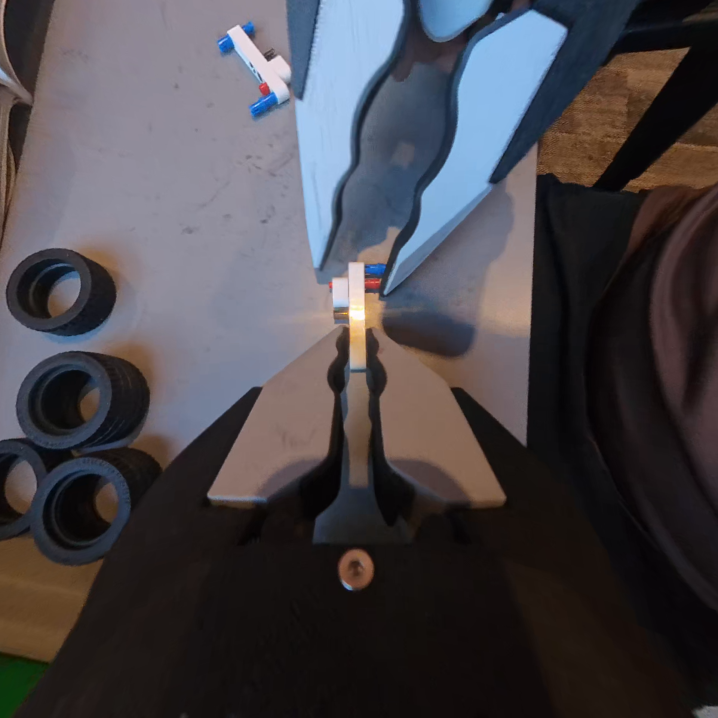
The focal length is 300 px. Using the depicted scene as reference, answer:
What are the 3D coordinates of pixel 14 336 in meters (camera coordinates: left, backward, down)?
(0.179, -0.156, -0.012)

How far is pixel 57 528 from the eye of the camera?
0.123m

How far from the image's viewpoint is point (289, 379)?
0.099 m

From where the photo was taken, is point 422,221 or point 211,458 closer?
point 211,458

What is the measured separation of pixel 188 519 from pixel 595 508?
10.96 inches

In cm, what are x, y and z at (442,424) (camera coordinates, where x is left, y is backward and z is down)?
(-2.3, -8.3, 1.8)

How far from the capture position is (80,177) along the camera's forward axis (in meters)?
0.170

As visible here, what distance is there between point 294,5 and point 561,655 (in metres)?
0.161

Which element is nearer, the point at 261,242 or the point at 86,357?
the point at 86,357

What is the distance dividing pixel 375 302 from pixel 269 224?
73mm

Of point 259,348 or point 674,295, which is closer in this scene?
point 259,348

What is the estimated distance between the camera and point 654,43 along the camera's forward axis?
0.188 metres

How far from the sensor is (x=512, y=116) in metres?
0.099

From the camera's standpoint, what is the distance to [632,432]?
0.661 ft

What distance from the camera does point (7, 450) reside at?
13.4 cm

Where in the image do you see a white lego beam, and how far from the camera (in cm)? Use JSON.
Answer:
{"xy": [356, 310], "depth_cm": 14.8}

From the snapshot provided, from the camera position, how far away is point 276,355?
0.154m

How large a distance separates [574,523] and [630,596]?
0.256 m
